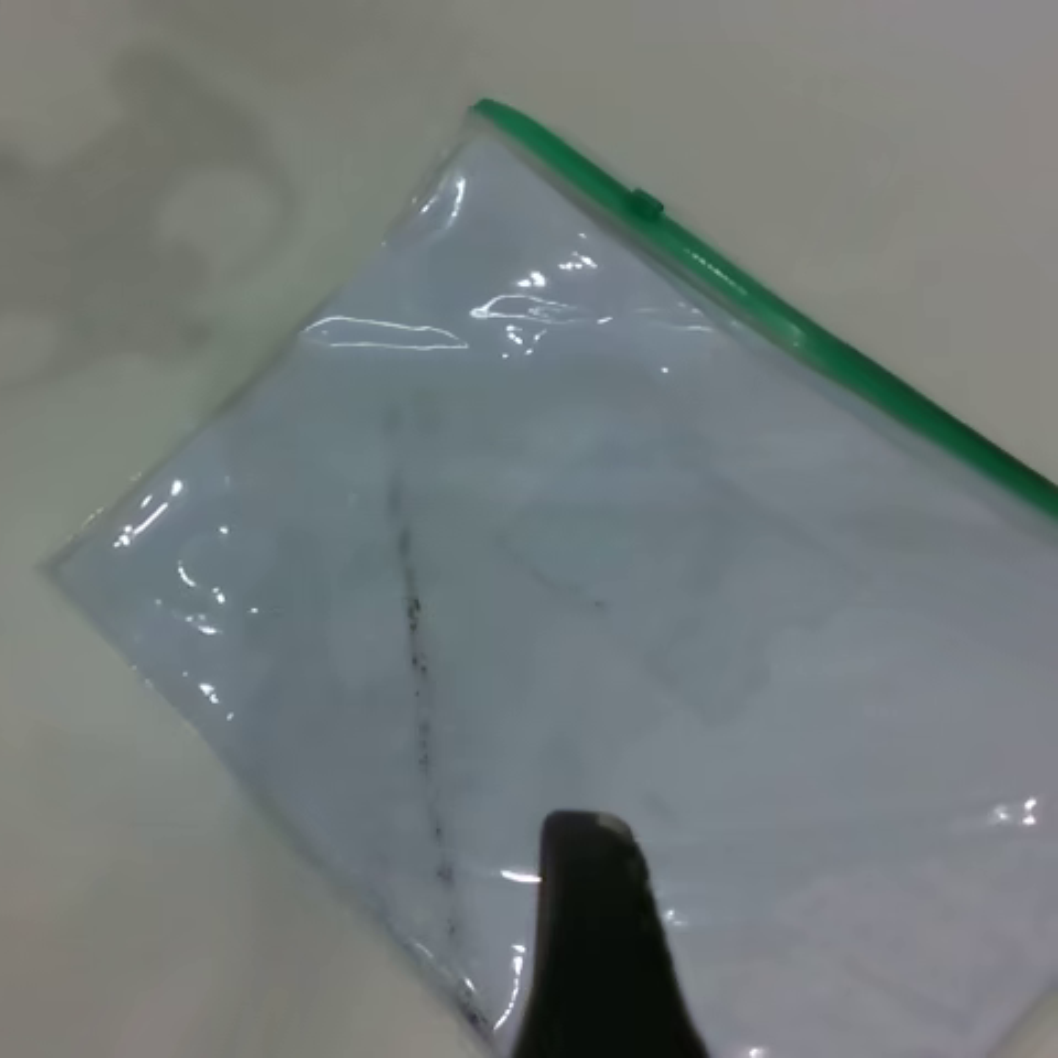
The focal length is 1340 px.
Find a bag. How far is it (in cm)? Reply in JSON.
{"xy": [574, 574], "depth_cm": 41.1}
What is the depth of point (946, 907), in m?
0.347
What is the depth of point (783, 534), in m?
0.400
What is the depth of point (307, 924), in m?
0.387
